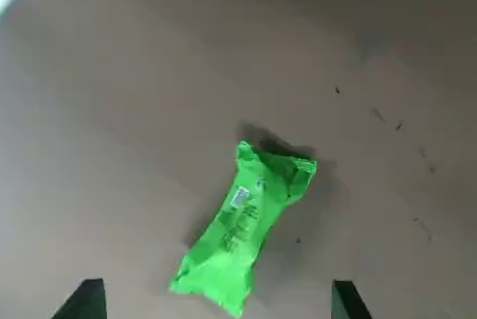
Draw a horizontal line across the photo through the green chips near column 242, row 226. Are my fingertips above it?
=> no
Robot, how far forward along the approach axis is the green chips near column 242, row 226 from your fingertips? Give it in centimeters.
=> approximately 13.0 cm
